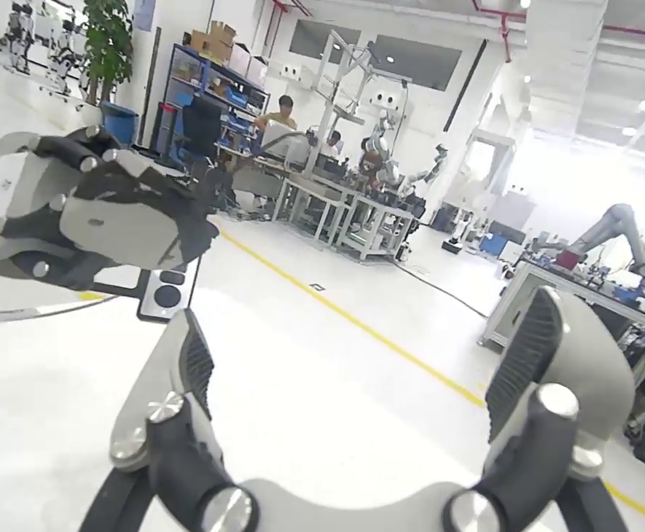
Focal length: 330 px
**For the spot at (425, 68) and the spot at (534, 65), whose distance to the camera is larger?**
spot at (425, 68)

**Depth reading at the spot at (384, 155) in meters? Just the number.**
3.81

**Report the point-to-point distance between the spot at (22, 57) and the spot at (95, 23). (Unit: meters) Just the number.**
1.63

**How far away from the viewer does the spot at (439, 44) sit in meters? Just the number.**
6.00

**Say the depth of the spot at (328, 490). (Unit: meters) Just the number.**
0.42

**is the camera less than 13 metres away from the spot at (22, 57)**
Yep.

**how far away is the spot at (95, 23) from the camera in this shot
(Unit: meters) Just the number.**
4.49

